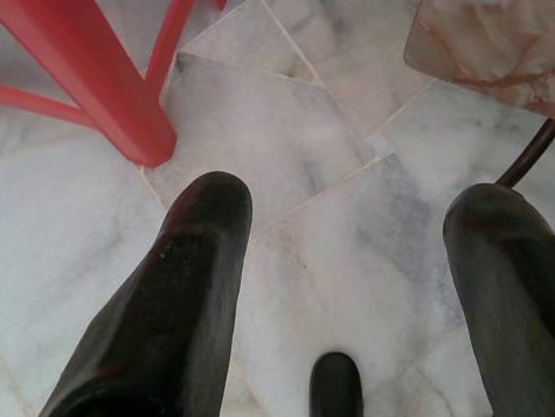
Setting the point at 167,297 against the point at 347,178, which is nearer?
the point at 167,297

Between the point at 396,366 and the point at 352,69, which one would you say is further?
the point at 352,69

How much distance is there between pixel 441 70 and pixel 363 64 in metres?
0.29

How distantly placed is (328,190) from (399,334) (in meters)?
0.23

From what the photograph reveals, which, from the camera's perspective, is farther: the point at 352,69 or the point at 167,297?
the point at 352,69

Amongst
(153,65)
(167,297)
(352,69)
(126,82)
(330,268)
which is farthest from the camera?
(352,69)

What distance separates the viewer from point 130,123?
604mm

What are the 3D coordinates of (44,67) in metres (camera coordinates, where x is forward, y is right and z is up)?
(0.490, -0.236, 0.144)

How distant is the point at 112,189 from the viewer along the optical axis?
2.341 feet

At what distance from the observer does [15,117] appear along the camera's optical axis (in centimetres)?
74.8

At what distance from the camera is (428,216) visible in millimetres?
688

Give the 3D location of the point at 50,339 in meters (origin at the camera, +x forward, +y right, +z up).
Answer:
(0.677, -0.309, -0.178)

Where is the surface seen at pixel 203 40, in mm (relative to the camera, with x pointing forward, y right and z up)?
(770, -121, 276)

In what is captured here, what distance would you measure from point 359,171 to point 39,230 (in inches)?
18.67

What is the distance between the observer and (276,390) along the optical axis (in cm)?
64.7

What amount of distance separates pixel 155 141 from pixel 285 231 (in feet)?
0.73

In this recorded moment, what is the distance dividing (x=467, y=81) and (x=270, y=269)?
368 mm

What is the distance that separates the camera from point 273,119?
0.73m

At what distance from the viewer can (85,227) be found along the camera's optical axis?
27.72 inches

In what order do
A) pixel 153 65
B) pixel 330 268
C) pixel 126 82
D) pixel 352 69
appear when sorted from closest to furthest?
pixel 126 82
pixel 153 65
pixel 330 268
pixel 352 69

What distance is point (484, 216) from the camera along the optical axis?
0.09 metres

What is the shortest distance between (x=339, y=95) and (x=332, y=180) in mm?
142

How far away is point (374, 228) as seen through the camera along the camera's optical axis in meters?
0.69
